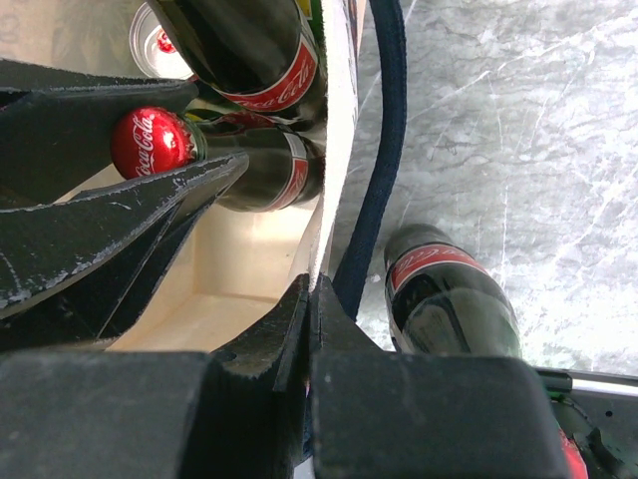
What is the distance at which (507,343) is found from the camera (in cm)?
15.6

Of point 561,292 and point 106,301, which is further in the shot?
point 561,292

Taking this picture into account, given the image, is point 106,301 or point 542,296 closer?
point 106,301

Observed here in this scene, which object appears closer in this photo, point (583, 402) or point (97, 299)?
point (97, 299)

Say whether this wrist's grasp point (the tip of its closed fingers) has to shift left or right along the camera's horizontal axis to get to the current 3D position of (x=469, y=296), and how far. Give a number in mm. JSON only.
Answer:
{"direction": "right", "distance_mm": 67}

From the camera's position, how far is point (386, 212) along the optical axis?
0.366m

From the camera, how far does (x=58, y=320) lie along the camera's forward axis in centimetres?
10.8

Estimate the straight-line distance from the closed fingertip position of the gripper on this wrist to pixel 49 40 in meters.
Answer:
0.202

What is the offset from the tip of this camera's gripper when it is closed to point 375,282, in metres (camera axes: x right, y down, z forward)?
(0.052, 0.026, 0.229)

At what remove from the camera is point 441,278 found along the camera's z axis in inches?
7.29

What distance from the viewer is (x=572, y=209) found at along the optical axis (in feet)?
1.129

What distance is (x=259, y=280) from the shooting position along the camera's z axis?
390mm

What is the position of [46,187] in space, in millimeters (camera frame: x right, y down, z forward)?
(-84, -15, 117)

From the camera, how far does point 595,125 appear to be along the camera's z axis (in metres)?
0.332

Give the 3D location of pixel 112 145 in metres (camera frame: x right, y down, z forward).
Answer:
(-0.070, -0.030, 0.126)

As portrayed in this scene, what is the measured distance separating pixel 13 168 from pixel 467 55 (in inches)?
13.41

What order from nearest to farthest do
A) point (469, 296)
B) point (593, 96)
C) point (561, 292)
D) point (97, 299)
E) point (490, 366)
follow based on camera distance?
1. point (490, 366)
2. point (97, 299)
3. point (469, 296)
4. point (593, 96)
5. point (561, 292)

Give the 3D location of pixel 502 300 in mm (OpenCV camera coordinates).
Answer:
(79, 28, 174)

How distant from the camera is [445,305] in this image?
167 millimetres

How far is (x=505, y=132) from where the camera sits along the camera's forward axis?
342 millimetres

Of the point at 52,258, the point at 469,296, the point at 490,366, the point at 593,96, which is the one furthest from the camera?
the point at 593,96

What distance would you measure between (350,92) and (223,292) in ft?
1.013

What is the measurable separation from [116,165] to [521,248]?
0.338m

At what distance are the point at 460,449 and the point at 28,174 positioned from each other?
0.415ft

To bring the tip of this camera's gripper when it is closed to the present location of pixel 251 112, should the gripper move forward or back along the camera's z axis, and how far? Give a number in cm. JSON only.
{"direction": "forward", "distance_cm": 7.7}

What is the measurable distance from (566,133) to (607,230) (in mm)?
93

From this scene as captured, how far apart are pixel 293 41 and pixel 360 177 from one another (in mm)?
189
